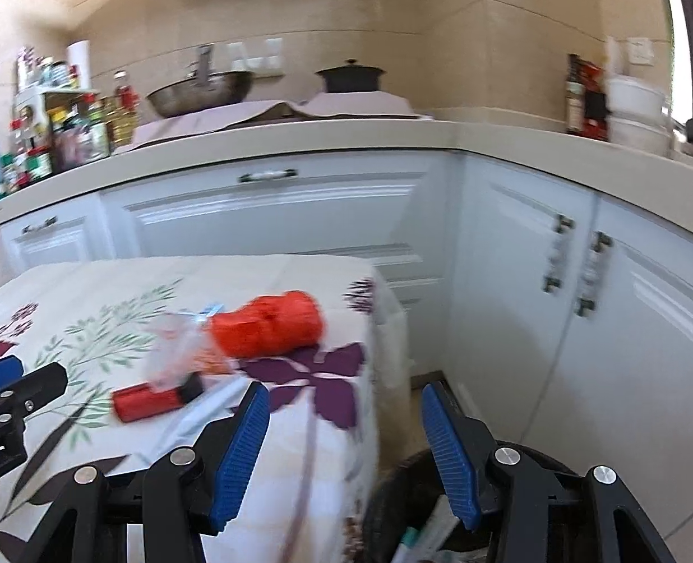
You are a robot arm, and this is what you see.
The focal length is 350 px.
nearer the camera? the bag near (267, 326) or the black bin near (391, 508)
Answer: the bag
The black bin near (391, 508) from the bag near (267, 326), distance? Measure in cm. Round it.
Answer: approx. 26 centimetres
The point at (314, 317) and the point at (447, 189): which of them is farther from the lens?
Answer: the point at (447, 189)
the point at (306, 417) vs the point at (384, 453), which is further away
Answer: the point at (384, 453)
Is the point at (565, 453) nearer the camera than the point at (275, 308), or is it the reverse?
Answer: the point at (275, 308)
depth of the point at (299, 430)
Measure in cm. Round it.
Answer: approx. 20 centimetres
